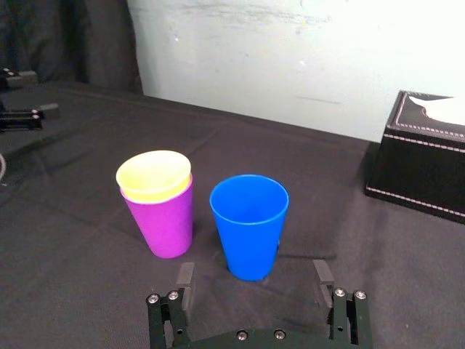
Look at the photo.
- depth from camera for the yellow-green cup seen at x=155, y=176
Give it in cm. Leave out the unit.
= 28.2
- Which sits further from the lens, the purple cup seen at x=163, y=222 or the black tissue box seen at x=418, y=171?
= black tissue box
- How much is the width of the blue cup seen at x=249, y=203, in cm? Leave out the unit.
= 5.5
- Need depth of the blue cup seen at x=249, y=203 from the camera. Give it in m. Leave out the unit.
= 0.272
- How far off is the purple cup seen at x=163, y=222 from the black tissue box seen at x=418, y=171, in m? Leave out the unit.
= 0.272
